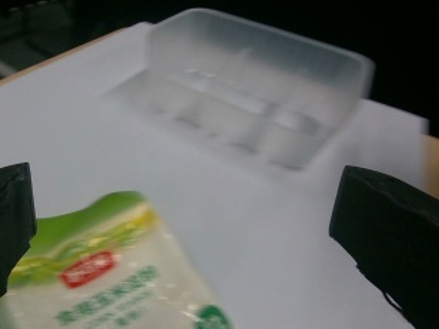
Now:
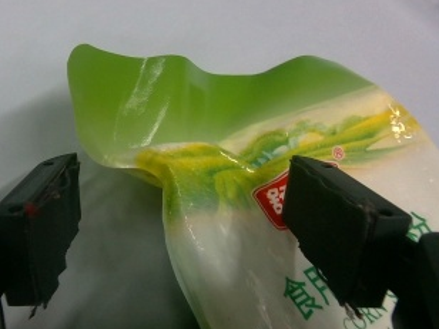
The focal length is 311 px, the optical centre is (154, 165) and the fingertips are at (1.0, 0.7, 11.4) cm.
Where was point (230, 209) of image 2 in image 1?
[37, 286]
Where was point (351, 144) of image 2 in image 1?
[118, 238]
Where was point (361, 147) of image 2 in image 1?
[127, 237]
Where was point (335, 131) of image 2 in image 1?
[110, 233]
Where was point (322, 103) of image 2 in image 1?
[108, 219]
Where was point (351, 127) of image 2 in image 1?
[122, 228]
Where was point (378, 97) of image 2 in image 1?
[139, 208]
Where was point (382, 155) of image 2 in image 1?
[138, 239]
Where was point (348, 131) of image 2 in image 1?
[120, 230]
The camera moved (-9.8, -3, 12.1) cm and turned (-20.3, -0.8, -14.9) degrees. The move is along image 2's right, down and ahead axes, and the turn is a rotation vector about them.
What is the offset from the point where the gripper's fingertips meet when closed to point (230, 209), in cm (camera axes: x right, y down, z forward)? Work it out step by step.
In image 1: (37, 286)
Lens distortion: small
Without the rotation = (37, 286) rotated by (20.3, 0.8, 14.9) degrees = (36, 140)
Shift in x = 36 - 230 = -194 px
Pixels from centre = 36 - 154 = -118 px
Depth = (focal length * move right - pixels from centre * move ahead) / shift = (311 * (-9.8) - (-118) * 12.1) / (-194) = (-3047.8 - (-1427.8)) / (-194) = -1620 / (-194) = 8.4 cm
Right of the camera = (x - centre x) * depth / focal length = (230 - 154) * 8.4 / 311 = 2.1 cm
Down from the camera = (y - centre y) * depth / focal length = (209 - 165) * 8.4 / 311 = 1.2 cm
From the fingertips = (right, down, depth) - fingertips = (2.1, 1.2, 8.4) - (1.0, 0.7, 11.4) = (1.1, 0.5, -3.0) cm
Between the fingers? maybe
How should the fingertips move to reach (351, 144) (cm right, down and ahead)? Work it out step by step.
In image 1: (118, 238)
Lens distortion: small
Without the rotation = (118, 238) rotated by (20.3, 0.8, 14.9) degrees = (120, 117)
Shift in x = 120 - 351 = -231 px
Pixels from centre = 120 - 154 = -34 px
Depth = (focal length * move right - pixels from centre * move ahead) / shift = (311 * (-9.8) - (-34) * 12.1) / (-231) = (-3047.8 - (-411.4)) / (-231) = -2636.4 / (-231) = 11.4 cm
Right of the camera = (x - centre x) * depth / focal length = (351 - 154) * 11.4 / 311 = 7.2 cm
Down from the camera = (y - centre y) * depth / focal length = (144 - 165) * 11.4 / 311 = -0.8 cm
From the fingertips = (right, down, depth) - fingertips = (7.2, -0.8, 11.4) - (1.0, 0.7, 11.4) = (6.2, -1.5, 0.0) cm
Between the fingers? no
